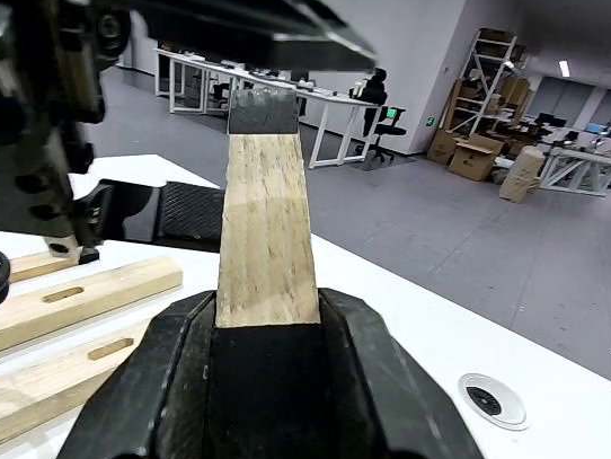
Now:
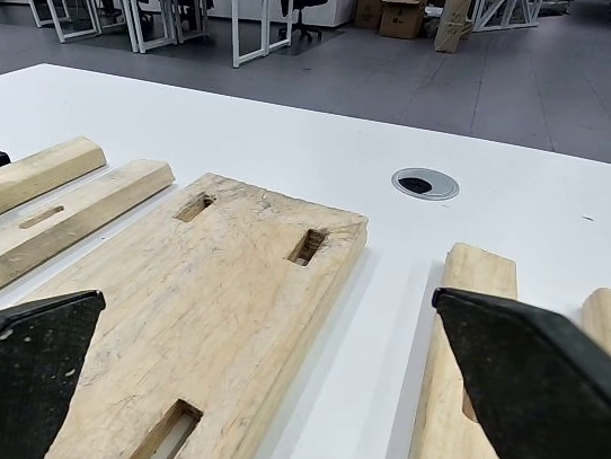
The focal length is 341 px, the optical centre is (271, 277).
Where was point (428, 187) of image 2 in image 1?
[498, 408]
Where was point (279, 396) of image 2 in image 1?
out of view
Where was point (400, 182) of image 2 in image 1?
[468, 391]
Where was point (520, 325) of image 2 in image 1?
on the gripper
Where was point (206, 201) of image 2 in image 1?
hidden
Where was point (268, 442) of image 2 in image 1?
out of view
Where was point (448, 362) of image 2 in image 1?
out of view
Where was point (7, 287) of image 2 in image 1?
[50, 421]
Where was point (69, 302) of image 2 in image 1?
on the gripper
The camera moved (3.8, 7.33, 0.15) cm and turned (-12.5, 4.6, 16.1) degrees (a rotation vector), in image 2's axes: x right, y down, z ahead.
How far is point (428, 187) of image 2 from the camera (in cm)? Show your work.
Same point in image 1: (498, 408)
Lens distortion: small
Without the rotation = (498, 408) rotated by (12.5, -4.6, -16.1) degrees = (468, 267)
Disparity in y = 267 - 187 = 80 px
Pixels from centre = 267 - 277 = -10 px
Depth = (focal length * move down - pixels from centre * move ahead) / disparity = (341 * 7.33 - (-10) * 0.15) / 80 = (2499.53 - (-1.5)) / 80 = 2501.03 / 80 = 31.3 cm
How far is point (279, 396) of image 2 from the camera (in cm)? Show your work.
Same point in image 1: out of view, so can't triangulate
Estimated depth ≈ 15.9 cm
